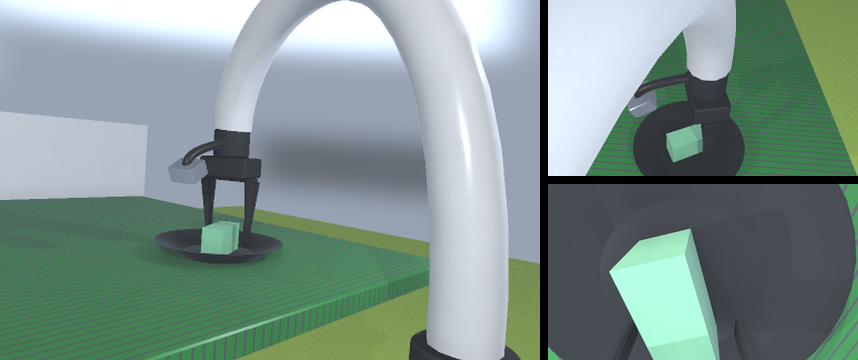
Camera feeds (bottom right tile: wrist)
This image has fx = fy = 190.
Which has the lower depth value, the plate @ [742, 249] or the block @ [668, 297]? -> It looks like the block is nearer.
When you look at this picture and think about how far things are from the camera, which would you say is nearer, the spot at pixel [607, 288] or the spot at pixel [668, 206]? -> Pretty sure it's the spot at pixel [668, 206].
How far apart are the spot at pixel [755, 253] and the plate @ [742, 249] in real space, point to point? I need it in millimeters. -> I get 10 millimetres.
Tell me the distance from the viewpoint to the spot at pixel [806, 304]. I need it in millimeters. -> That's 132 millimetres.
Along the viewing direction, how far away is the spot at pixel [570, 274]? I need it in millimeters. -> 127 millimetres or so.
